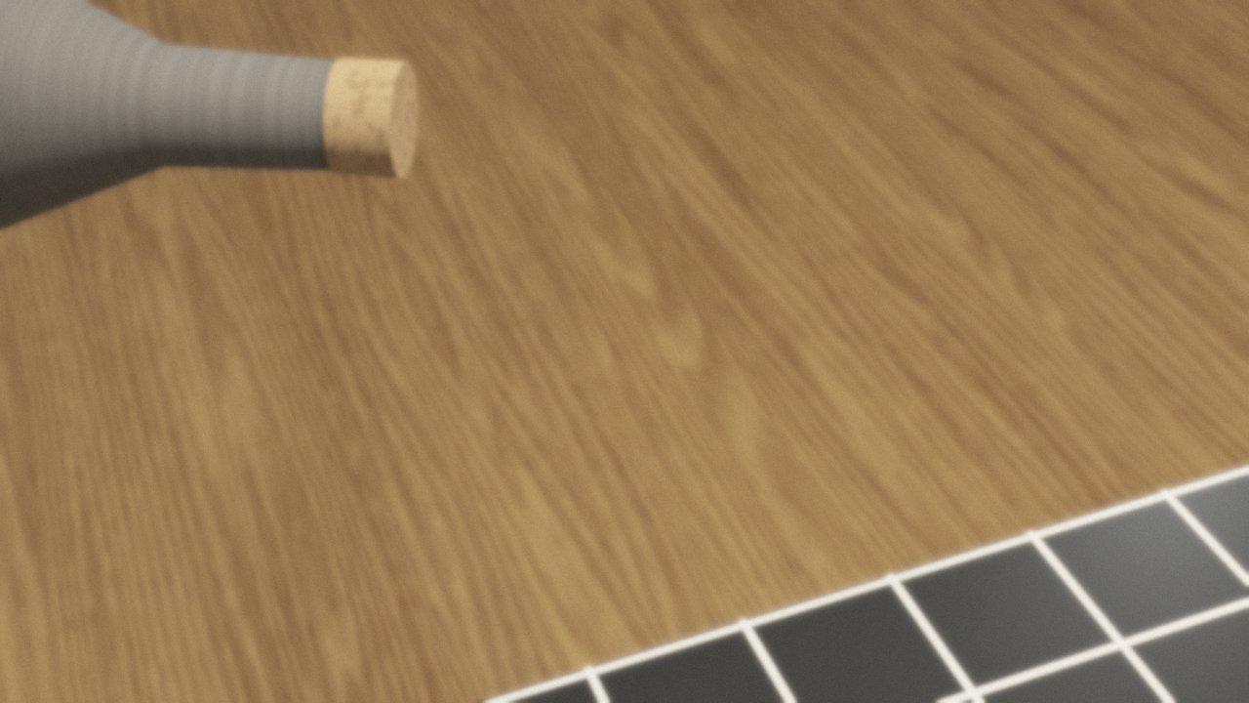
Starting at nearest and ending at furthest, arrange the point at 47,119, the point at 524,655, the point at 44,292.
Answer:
the point at 47,119 < the point at 524,655 < the point at 44,292

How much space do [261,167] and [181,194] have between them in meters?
2.16

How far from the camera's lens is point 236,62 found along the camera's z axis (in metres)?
0.44

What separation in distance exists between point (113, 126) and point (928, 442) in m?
1.68

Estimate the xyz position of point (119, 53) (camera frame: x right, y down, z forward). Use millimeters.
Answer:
(-128, -76, 441)

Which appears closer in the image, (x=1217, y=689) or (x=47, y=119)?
(x=47, y=119)

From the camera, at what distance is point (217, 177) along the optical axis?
2.57 m

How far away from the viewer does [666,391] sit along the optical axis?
2.14m

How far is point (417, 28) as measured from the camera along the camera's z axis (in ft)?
9.59

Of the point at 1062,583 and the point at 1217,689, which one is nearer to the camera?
the point at 1217,689

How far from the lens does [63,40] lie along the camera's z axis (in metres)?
0.44

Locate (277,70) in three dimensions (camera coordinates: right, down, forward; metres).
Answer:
(-0.088, -0.071, 0.441)

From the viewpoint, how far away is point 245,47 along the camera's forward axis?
2891 millimetres

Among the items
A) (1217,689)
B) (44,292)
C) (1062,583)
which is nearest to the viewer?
(1217,689)

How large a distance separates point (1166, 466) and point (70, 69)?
174.8 centimetres

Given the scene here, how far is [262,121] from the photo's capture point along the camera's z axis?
43.8 cm

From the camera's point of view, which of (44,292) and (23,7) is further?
(44,292)

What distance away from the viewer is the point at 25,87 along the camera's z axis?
43.2 cm

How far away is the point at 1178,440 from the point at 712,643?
1565 mm

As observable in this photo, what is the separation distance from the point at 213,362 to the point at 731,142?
2.782 feet

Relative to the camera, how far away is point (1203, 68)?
272.3 cm

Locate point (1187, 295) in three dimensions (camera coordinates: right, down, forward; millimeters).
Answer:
(728, -73, 2255)

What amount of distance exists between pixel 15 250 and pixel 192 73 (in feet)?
6.98
